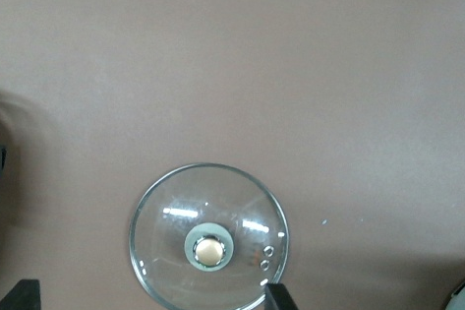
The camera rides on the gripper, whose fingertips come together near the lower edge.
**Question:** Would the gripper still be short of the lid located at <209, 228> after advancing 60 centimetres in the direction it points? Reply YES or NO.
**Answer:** NO.

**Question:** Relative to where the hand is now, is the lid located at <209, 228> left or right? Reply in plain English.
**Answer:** Right for the lid located at <209, 228>.

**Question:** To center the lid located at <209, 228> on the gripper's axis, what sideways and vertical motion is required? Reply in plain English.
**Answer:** Move the gripper 5.6 centimetres to the right and 6.9 centimetres down.

